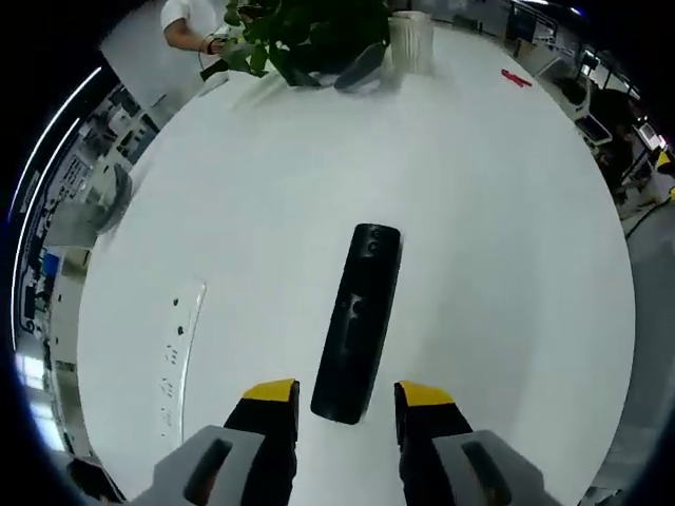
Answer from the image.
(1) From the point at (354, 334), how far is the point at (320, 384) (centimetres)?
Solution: ~5 cm
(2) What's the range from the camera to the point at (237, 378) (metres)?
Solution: ~0.16 m
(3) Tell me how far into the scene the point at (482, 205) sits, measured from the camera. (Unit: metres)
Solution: ~0.18 m
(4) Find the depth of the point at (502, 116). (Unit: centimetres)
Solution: ~22 cm
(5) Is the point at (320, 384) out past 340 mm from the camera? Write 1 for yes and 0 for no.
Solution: 0
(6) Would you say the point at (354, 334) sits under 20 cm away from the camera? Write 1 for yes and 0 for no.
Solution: 1
